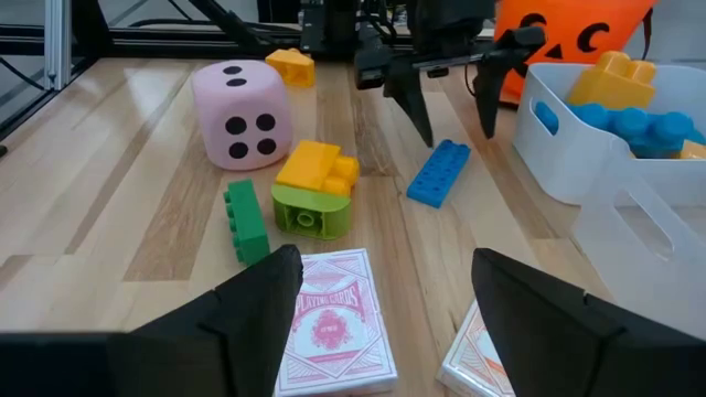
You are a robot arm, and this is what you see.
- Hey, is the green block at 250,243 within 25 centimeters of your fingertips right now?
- Yes
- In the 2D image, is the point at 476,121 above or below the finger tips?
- Above
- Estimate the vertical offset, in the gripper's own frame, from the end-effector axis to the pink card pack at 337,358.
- Down: 9.6 centimeters
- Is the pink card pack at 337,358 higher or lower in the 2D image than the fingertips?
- Lower
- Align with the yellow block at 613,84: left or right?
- Right
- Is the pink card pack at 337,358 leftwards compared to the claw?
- Yes
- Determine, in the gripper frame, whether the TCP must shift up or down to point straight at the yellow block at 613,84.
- Up
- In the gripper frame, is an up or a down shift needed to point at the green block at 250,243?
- Down
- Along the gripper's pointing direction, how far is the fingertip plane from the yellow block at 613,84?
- 26.8 centimeters
